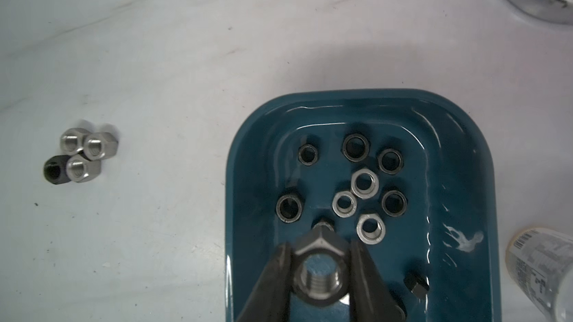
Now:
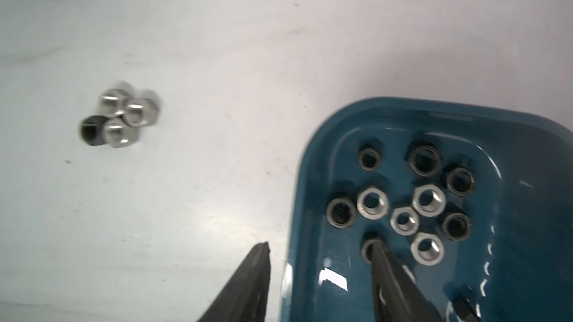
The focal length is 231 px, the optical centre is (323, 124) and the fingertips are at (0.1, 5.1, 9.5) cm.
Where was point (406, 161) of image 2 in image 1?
[341, 151]
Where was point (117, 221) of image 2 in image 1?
[86, 253]
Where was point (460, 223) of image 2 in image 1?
[398, 199]
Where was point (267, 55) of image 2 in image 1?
[209, 76]
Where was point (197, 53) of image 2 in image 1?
[147, 84]
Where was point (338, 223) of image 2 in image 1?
[286, 218]
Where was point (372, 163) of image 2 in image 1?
[311, 157]
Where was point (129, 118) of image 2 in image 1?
[89, 152]
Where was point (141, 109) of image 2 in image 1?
[100, 143]
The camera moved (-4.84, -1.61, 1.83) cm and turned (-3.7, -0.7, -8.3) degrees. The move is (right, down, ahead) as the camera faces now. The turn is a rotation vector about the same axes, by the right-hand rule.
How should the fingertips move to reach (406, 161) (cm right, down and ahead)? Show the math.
Same point in image 1: (341, 151)
Lens distortion: small
Without the rotation = (341, 151) rotated by (3.7, 0.7, 8.3) degrees = (341, 139)
Disparity in x = 341 − 406 = -65 px
Pixels from centre = 341 − 323 = 18 px
Depth = (focal length × move right − pixels from centre × move ahead) / disparity = (231 × (-4.84) − 18 × 1.83) / (-65) = (-1118.04 − 32.94) / (-65) = -1150.98 / (-65) = 17.7 cm
Right of the camera ≈ 6.3 cm
Down from the camera ≈ 2.6 cm
From the fingertips = (right, down, depth) − fingertips = (6.3, 2.6, 17.7) − (0.1, 5.1, 9.5) = (6.2, -2.5, 8.2) cm
Between the fingers? no
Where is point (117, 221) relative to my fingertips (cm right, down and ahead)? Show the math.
Same point in image 1: (86, 253)
Lens distortion: small
Without the rotation = (86, 253) rotated by (3.7, 0.7, 8.3) degrees = (84, 199)
Disparity in x = 84 − 117 = -33 px
Pixels from centre = 84 − 323 = -239 px
Depth = (focal length × move right − pixels from centre × move ahead) / disparity = (231 × (-4.84) − (-239) × 1.83) / (-33) = (-1118.04 − (-437.37)) / (-33) = -680.67 / (-33) = 20.6 cm
Right of the camera ≈ -18.5 cm
Down from the camera ≈ 8.1 cm
From the fingertips = (right, down, depth) − fingertips = (-18.5, 8.1, 20.6) − (0.1, 5.1, 9.5) = (-18.6, 3.0, 11.1) cm
Between the fingers? no
